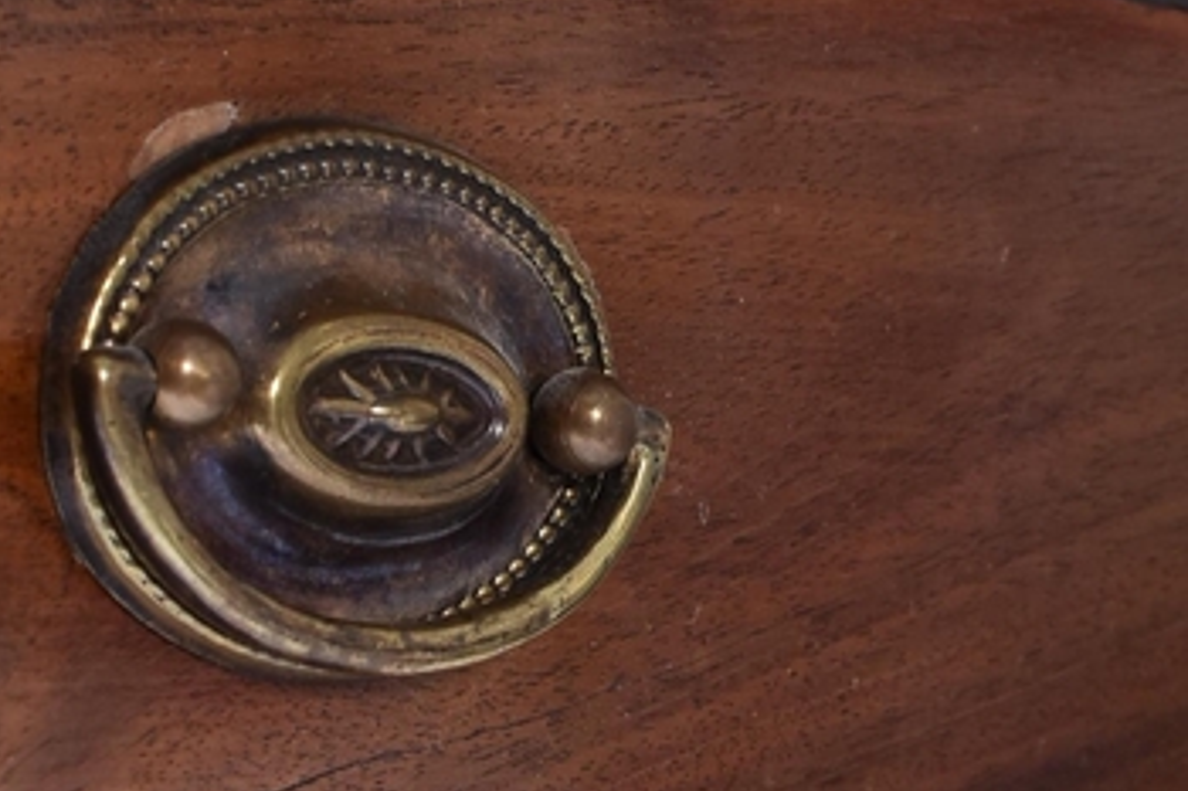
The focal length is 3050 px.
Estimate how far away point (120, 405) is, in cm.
26.9
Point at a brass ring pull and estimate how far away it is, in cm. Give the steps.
Pixel: (337, 409)
Endpoints: (59, 307), (636, 517)
Apparent span = sqrt((636 - 59)^2 + (517 - 307)^2) = 614 px
Physical span ≈ 5.6 cm
Distance from the camera = focal length * physical span / apparent span = 3050 * 5.6 / 614 = 27.8 cm
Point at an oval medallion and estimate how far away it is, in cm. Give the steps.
Pixel: (392, 415)
Endpoints: (269, 405), (524, 426)
Apparent span = sqrt((524 - 269)^2 + (426 - 405)^2) = 256 px
Physical span ≈ 2.3 cm
Distance from the camera = focal length * physical span / apparent span = 3050 * 2.3 / 256 = 27.4 cm
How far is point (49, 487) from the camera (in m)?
0.278
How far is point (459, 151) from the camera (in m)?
0.293
